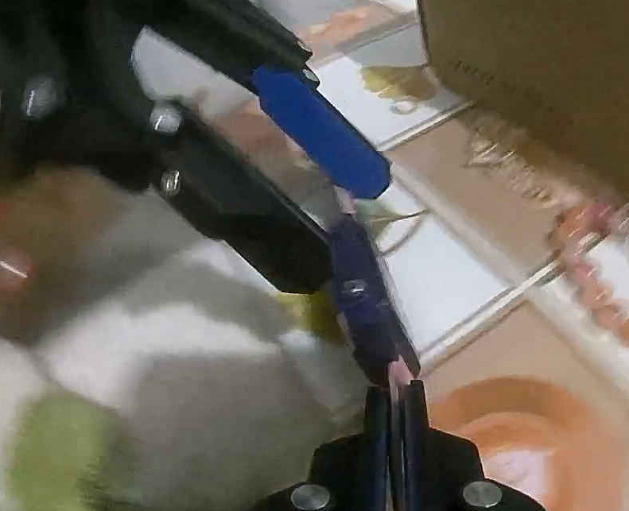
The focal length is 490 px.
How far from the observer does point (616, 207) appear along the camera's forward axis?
174mm

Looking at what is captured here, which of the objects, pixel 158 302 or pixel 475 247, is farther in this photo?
pixel 158 302

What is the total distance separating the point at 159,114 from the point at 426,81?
20.5cm

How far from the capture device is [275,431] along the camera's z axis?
163 mm

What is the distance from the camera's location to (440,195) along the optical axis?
20.7cm

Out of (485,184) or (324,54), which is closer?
(485,184)

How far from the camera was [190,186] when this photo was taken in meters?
0.10

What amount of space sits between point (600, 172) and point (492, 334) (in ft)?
0.30

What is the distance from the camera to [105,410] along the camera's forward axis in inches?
7.56

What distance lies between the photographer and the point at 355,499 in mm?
80

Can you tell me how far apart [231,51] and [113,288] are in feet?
0.45

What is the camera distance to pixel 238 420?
0.558 feet

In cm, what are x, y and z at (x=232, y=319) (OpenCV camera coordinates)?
(-3.4, 2.6, 19.9)

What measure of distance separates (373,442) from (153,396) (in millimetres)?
125

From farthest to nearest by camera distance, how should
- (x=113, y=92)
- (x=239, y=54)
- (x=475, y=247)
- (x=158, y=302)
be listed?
(x=158, y=302)
(x=475, y=247)
(x=239, y=54)
(x=113, y=92)

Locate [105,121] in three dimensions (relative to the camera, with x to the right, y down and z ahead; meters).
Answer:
(-0.043, -0.027, 0.091)

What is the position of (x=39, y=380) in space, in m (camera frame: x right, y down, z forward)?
(-0.142, 0.060, 0.214)

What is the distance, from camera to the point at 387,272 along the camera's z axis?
190mm

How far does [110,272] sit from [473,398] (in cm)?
18.8

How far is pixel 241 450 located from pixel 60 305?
0.474 feet

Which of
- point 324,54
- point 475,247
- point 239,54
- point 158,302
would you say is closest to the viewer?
point 239,54

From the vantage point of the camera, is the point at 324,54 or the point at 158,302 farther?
the point at 324,54

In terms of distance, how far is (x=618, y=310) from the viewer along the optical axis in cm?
15.0
